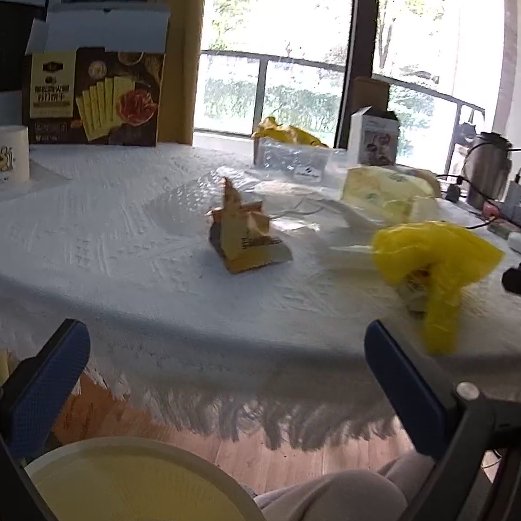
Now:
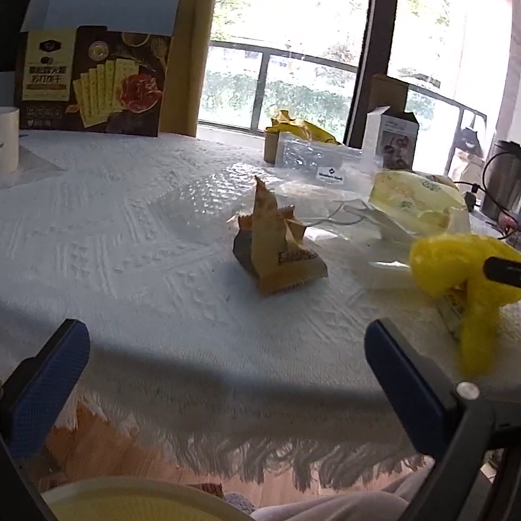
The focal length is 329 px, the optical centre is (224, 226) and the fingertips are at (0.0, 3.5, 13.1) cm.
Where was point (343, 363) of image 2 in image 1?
[294, 327]
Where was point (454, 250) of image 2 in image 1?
[413, 237]
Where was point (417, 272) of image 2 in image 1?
[378, 257]
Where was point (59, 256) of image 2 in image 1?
[66, 248]
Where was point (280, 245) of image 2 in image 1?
[243, 232]
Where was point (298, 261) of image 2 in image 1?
[262, 246]
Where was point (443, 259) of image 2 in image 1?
[403, 246]
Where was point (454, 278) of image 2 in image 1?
[415, 263]
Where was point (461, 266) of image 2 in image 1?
[421, 252]
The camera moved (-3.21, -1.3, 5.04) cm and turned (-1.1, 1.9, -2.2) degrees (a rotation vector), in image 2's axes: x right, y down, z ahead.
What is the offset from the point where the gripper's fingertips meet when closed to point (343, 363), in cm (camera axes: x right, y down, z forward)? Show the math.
Same point in image 1: (294, 327)
Lens distortion: too large to triangulate
Depth by eye: about 17.6 cm
Right of the camera: about 7.2 cm
Down from the camera: about 8.3 cm
From the fingertips = (right, down, depth) - fingertips = (7.2, 8.3, 17.6) - (0.0, 3.5, 13.1) = (7.2, 4.8, 4.5) cm
Would closing now pinch that exact spot? no
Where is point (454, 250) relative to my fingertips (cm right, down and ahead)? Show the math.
Same point in image 1: (413, 237)
Lens distortion: too large to triangulate
Depth by eye: about 20.8 cm
Right of the camera: about 17.7 cm
Down from the camera: about 1.9 cm
From the fingertips = (right, down, depth) - fingertips = (17.7, 1.9, 20.8) - (0.0, 3.5, 13.1) = (17.7, -1.6, 7.7) cm
Would closing now pinch that exact spot? no
